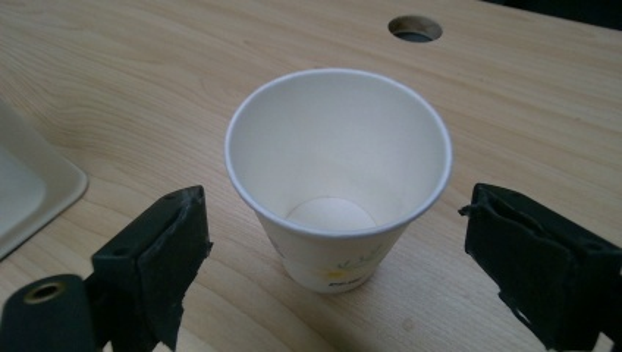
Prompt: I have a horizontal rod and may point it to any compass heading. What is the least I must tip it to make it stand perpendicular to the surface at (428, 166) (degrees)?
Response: 7

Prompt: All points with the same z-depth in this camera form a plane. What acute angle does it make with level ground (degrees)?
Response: 37

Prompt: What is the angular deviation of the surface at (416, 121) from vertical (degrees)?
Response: 9

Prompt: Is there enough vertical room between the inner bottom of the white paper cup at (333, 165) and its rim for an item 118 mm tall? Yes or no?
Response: no

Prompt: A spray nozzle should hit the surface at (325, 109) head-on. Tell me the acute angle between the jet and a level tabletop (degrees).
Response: 9

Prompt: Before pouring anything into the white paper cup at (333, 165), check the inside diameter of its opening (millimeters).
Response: 66

